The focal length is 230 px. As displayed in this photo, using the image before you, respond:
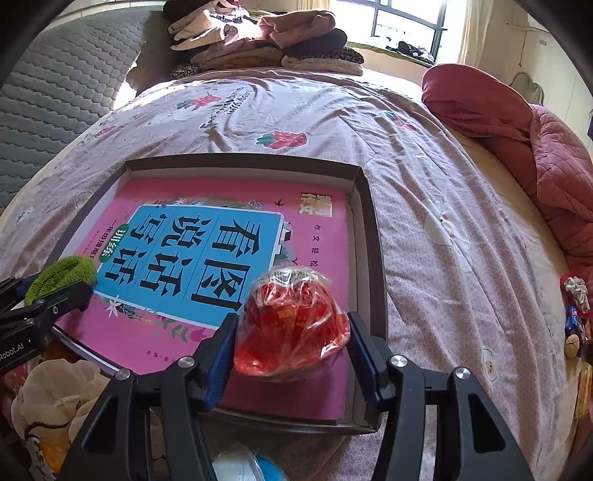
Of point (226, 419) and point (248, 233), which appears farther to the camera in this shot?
point (248, 233)

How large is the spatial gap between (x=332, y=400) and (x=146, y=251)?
0.189 m

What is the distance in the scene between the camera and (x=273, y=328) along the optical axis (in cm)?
9.2

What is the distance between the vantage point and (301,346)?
88 mm

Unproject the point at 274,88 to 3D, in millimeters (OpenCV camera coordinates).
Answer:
(-50, -431, 454)

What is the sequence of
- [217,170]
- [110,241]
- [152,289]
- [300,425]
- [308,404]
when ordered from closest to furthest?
[300,425]
[308,404]
[152,289]
[110,241]
[217,170]

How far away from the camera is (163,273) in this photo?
0.161 metres

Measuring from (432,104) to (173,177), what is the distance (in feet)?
2.385

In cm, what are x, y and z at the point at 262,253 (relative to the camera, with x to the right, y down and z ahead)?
(-2.5, -0.4, 17.8)

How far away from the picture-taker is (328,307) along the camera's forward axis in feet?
0.324

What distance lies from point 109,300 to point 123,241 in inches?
2.64

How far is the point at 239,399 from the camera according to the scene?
113 mm

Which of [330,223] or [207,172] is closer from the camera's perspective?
[330,223]

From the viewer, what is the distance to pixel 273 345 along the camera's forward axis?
0.294ft

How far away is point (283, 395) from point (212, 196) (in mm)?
194

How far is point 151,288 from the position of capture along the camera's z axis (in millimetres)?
152

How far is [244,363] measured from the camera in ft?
0.291

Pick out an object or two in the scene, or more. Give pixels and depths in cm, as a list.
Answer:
- red snack bag [293,326]: 9.0 cm
- pink book [319,244]: 18.4 cm
